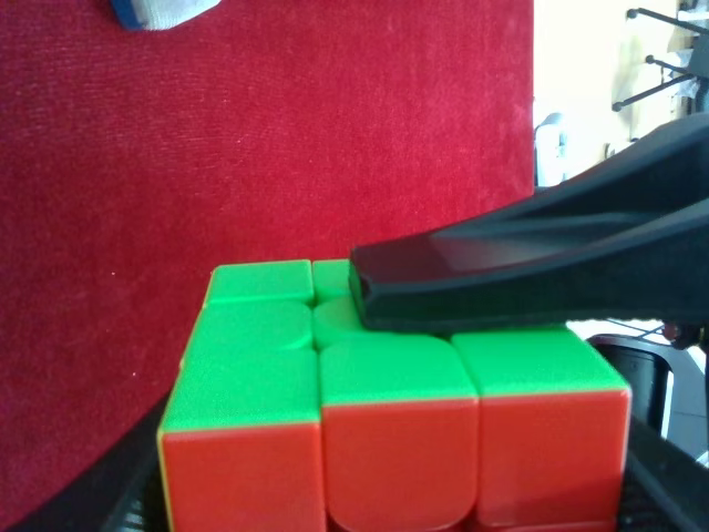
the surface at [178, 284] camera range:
377 mm
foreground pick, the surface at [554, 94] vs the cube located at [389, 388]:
The cube located at [389, 388]
